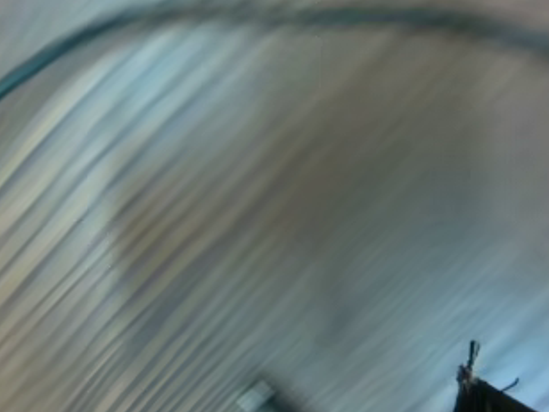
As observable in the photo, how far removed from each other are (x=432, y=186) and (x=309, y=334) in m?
0.07

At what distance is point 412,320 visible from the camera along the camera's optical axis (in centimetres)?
20.7

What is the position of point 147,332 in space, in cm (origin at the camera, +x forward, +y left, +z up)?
(20.4, 4.6, -4.5)

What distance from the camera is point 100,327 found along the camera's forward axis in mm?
203

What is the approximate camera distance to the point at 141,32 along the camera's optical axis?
0.607 ft

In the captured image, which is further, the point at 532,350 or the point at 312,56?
the point at 532,350

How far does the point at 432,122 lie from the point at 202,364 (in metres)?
0.11

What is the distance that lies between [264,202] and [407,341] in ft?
0.23

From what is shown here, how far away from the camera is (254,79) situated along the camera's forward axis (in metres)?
0.19

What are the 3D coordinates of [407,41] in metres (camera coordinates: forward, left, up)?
(0.190, -0.041, 0.052)

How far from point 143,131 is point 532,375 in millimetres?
158

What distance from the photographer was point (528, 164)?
199 mm

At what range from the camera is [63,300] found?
0.658 feet

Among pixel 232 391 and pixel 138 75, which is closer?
pixel 138 75

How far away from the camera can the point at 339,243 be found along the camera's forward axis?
20.1cm

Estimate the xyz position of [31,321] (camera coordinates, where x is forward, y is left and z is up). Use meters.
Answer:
(0.202, 0.089, -0.042)

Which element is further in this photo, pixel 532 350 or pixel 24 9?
pixel 532 350

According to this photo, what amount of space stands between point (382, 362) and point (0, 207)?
0.14 metres

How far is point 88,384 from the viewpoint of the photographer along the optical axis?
20.7 centimetres

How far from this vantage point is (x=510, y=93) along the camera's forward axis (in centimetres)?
19.5

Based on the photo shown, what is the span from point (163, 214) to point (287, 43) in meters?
0.07
